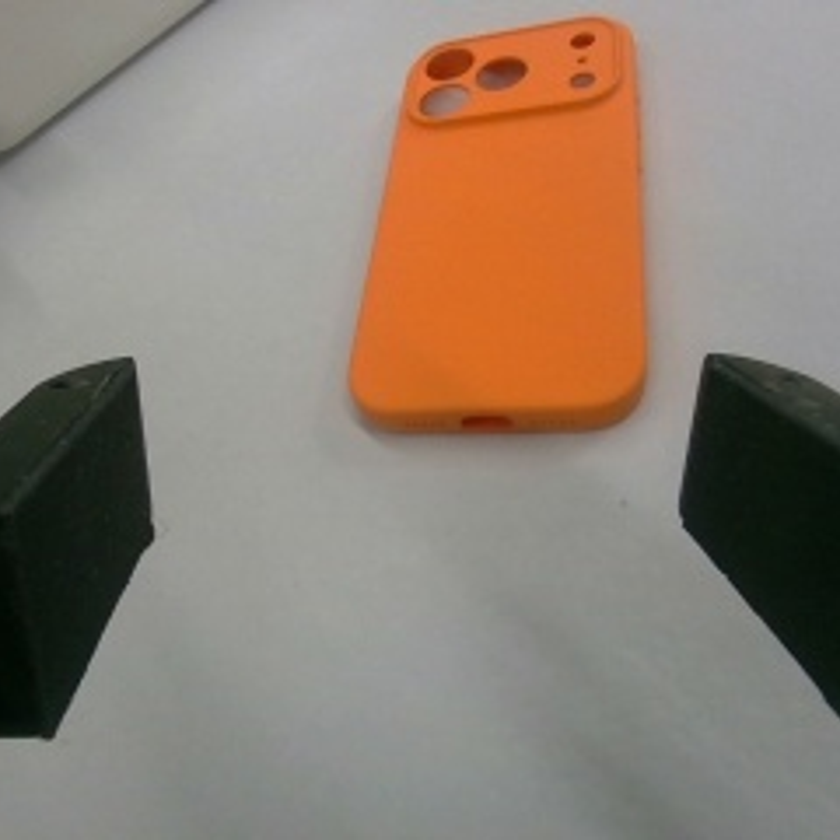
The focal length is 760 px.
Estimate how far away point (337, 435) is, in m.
0.205
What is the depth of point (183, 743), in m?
0.171
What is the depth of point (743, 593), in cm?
9.4
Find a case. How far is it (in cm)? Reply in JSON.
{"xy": [505, 246], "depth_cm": 20.9}
